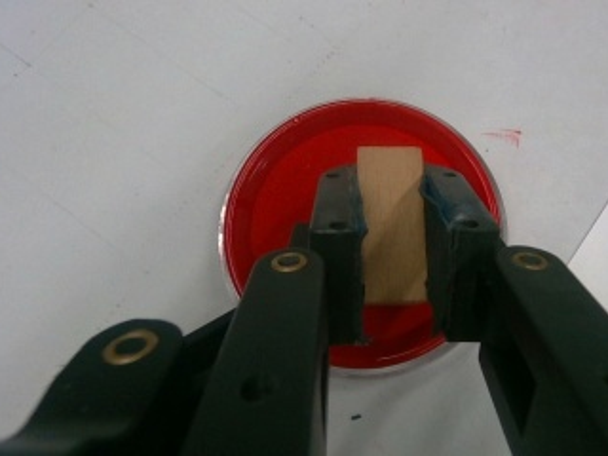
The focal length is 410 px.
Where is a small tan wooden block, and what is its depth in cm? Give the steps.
Position in the image: (390, 166)
Edges: (389, 148), (395, 303)
Apparent size = √((395 − 389)² + (303 − 148)²) = 155 px
Actual size ≈ 3.4 cm
Distance = focal length × actual size / apparent size = 410 × 3.4 / 155 = 9.0 cm
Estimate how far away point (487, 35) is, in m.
0.143
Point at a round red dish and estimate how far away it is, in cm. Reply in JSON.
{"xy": [312, 145], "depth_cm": 12.0}
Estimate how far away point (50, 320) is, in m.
0.121
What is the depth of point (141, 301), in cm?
12.2
